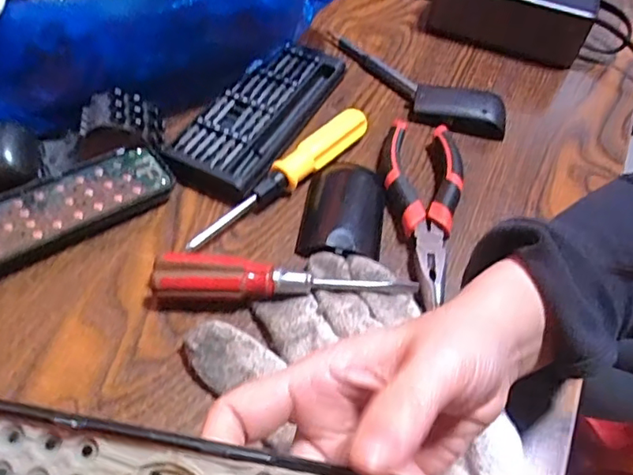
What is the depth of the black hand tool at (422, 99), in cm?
44.0
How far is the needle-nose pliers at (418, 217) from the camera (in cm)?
35.4
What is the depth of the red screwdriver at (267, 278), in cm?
31.1
